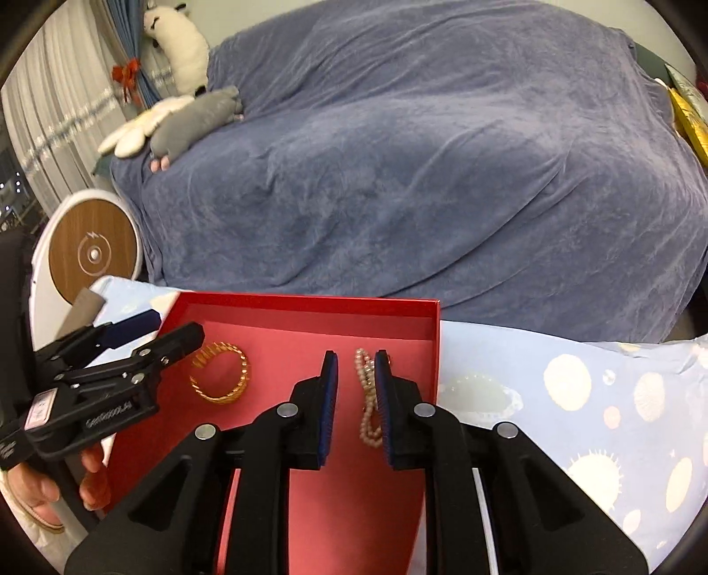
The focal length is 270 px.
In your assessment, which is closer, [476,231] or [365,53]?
[476,231]

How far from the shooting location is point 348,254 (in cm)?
67.8

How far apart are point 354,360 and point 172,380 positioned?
0.183 meters

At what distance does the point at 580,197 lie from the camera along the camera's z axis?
1.321ft

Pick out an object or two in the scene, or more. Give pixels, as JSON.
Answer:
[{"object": "pearl bracelet", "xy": [367, 398]}]

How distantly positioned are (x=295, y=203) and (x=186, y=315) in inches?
18.62

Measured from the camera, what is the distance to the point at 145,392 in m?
0.097

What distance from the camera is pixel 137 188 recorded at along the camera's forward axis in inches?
31.85

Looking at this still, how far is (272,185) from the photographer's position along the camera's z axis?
0.641 metres

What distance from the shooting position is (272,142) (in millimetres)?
643

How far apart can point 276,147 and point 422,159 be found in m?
0.373

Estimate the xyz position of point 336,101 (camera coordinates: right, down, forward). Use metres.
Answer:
(-0.058, -0.606, 0.743)

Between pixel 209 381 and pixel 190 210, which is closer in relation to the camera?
pixel 209 381

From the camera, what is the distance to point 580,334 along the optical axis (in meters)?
0.526

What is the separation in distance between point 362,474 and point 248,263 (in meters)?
0.808

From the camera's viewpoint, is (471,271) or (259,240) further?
(259,240)

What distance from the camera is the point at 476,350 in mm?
188

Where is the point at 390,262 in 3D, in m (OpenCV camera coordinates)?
(0.085, -0.059, 0.643)
